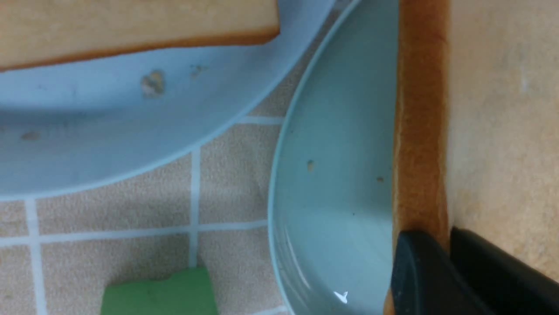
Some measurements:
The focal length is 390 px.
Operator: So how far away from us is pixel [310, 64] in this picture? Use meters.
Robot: roughly 0.120 meters
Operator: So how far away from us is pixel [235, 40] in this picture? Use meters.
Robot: roughly 0.109 meters
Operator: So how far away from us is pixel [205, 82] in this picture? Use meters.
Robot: roughly 0.117 meters
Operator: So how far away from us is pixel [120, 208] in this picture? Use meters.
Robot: roughly 0.128 meters
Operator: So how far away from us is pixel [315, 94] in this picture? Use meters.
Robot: roughly 0.135 meters
